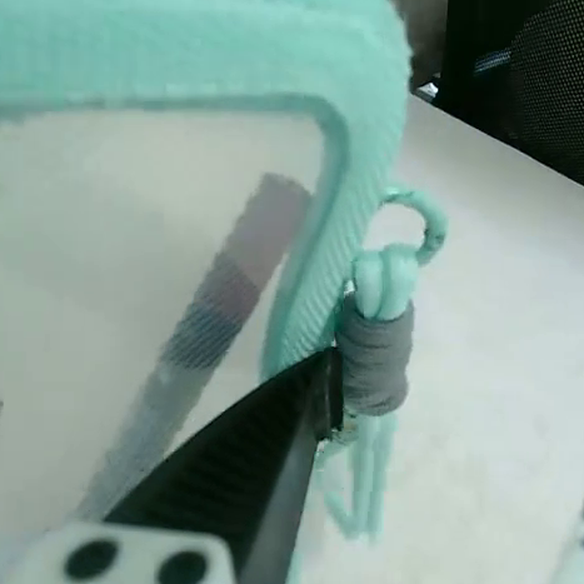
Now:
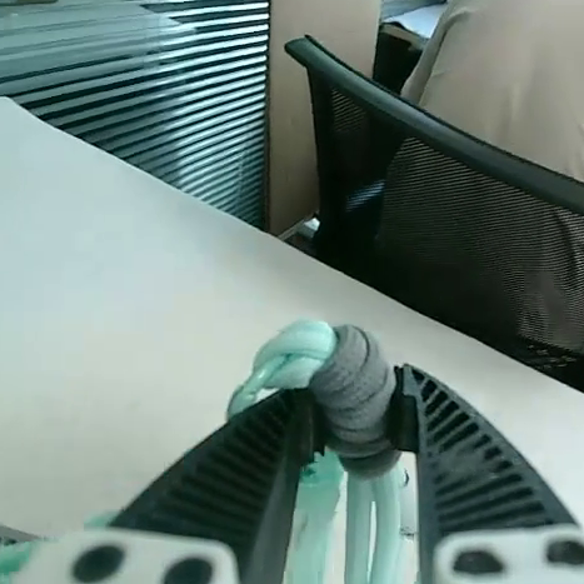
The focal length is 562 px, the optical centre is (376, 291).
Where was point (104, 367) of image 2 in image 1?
[158, 215]
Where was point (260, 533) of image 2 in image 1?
on the gripper
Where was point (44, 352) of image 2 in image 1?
[82, 191]
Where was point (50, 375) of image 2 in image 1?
[88, 221]
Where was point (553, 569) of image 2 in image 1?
on the gripper
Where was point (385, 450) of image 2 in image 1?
on the gripper
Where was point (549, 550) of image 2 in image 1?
on the gripper
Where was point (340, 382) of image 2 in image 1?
moved
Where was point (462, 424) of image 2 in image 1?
on the gripper
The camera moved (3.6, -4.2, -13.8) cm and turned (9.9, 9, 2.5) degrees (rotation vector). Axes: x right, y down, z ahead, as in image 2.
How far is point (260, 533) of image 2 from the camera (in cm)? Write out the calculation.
Same point in image 1: it moves with the camera, so can't triangulate
Depth by eye: about 8.3 cm
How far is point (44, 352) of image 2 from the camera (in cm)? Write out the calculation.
Same point in image 1: (82, 191)
Lens distortion: small
Without the rotation = (82, 191) rotated by (-9.9, -9, -2.5) degrees = (-39, 300)
Parallax in x = -39 - 44 = -83 px
Pixels from centre = -39 - 376 = -415 px
Depth = (focal length * move right - pixels from centre * move ahead) / parallax = (562 * 3.6 - (-415) * (-13.8)) / (-83) = (2023.2 - 5727) / (-83) = -3703.8 / (-83) = 44.6 cm
